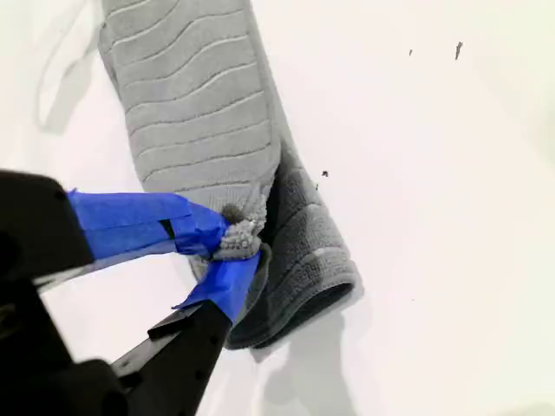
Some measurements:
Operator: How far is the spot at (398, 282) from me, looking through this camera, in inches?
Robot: Roughly 7.8 inches from the viewpoint.
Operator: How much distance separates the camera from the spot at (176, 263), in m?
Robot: It's about 0.263 metres away.
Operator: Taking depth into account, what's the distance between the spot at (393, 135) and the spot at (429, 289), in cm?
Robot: I get 8.2 centimetres.
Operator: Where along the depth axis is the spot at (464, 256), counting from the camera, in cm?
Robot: It's 18.5 centimetres away.
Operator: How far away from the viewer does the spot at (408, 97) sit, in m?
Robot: That's 0.211 metres.
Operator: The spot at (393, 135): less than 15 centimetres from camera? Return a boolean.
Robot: False
